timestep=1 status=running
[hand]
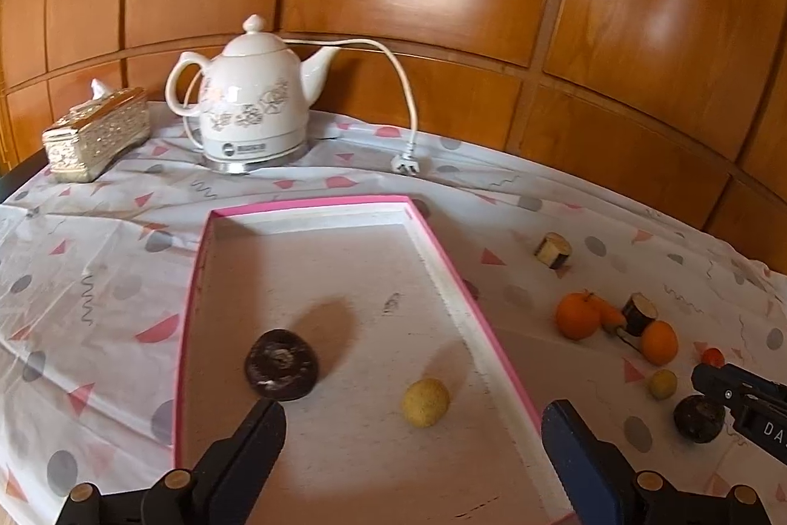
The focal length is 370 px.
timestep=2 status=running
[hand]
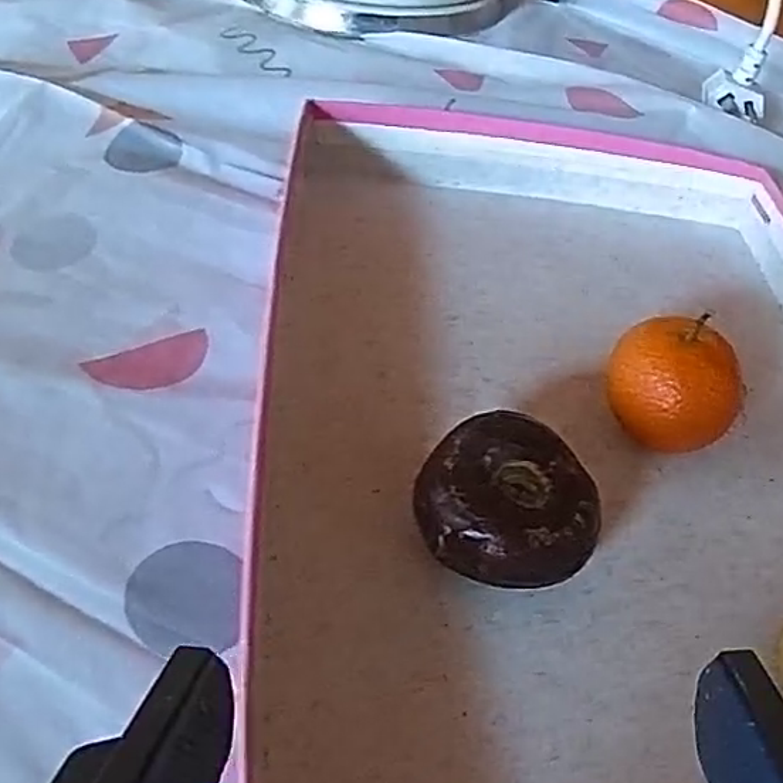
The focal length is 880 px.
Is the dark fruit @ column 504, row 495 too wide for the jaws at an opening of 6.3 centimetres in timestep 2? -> no
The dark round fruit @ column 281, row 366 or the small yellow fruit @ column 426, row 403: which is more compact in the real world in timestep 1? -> the small yellow fruit
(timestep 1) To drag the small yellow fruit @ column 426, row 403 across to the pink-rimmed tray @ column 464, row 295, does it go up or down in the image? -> up
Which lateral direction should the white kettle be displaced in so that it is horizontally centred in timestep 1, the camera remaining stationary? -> right
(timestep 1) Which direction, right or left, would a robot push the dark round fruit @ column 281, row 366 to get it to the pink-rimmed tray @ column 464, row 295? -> right
